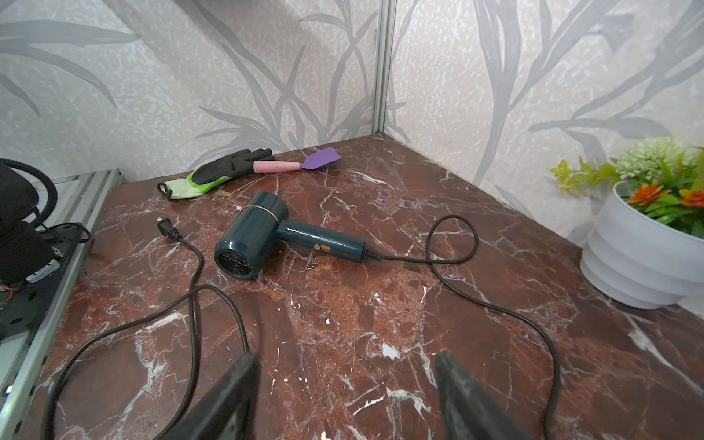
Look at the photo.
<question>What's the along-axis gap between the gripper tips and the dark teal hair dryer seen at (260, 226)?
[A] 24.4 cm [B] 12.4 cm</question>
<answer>[A]</answer>
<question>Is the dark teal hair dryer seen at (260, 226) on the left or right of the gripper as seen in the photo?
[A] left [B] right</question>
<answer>[A]</answer>
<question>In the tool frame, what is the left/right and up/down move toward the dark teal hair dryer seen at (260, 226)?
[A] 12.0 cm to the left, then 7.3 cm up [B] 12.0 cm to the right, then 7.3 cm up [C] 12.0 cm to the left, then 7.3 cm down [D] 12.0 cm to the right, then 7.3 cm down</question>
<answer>[C]</answer>
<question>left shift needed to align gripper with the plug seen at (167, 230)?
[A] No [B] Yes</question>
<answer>[B]</answer>
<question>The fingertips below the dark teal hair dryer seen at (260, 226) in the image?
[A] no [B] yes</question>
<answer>[B]</answer>
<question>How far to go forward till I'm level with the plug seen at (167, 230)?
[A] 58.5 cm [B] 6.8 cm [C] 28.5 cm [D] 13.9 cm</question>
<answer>[C]</answer>
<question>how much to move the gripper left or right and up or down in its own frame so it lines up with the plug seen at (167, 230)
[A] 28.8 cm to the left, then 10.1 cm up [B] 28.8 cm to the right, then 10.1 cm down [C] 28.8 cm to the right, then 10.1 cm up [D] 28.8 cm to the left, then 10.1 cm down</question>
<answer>[D]</answer>
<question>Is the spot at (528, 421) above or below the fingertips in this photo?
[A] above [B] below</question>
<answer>[B]</answer>
